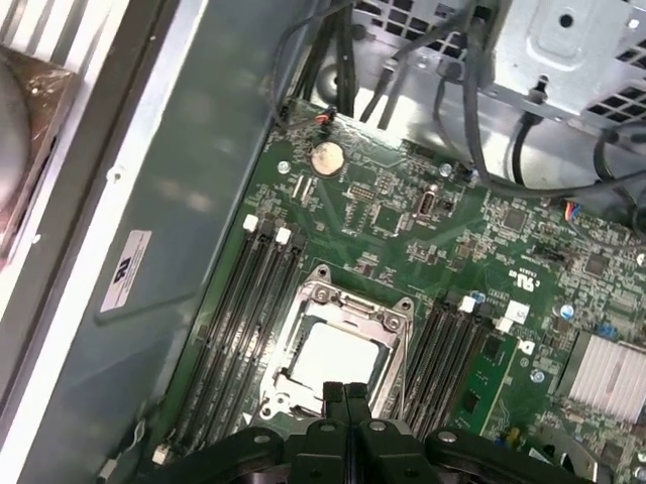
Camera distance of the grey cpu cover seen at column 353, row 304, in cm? about 24.3 cm
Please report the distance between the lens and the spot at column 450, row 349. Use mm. about 246 mm
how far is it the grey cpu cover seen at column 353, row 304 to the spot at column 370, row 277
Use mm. about 20 mm
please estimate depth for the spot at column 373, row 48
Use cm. about 26.8 cm
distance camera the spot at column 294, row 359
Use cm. about 24.5 cm
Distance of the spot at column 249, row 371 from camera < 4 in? no
